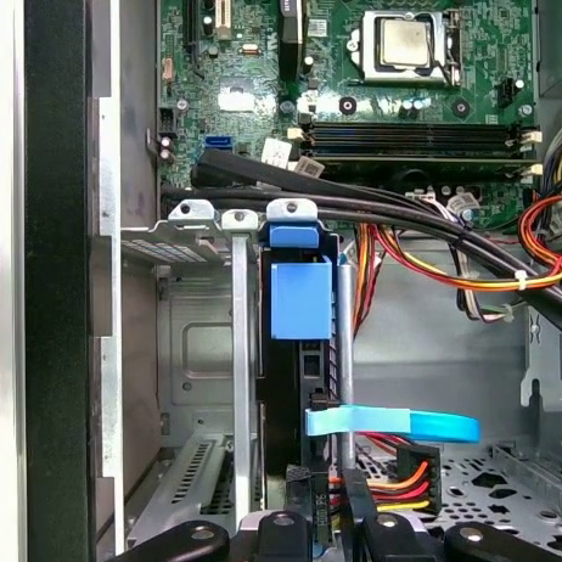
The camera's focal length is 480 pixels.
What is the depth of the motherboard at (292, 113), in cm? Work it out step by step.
Real size ≈ 24.1 cm
Endpoints: (159, 113), (535, 113)
Apparent size = 535 − 159 = 376 px
Distance from the camera = focal length × real size / apparent size = 480 × 24.1 / 376 = 30.8 cm
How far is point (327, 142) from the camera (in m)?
0.300
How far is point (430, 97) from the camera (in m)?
0.310
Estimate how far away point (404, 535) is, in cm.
10.4
